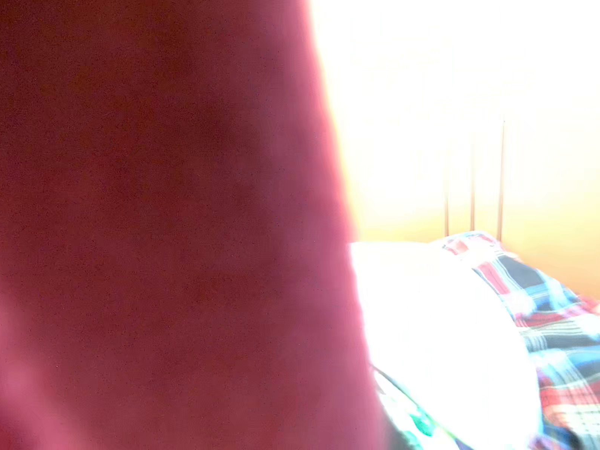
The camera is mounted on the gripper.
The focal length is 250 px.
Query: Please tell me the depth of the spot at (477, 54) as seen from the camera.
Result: 354 millimeters
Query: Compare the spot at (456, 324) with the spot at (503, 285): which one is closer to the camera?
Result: The spot at (456, 324)
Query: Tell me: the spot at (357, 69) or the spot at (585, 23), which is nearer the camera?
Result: The spot at (585, 23)
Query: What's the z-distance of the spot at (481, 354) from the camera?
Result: 226 millimeters
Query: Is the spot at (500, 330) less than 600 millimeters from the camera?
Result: Yes
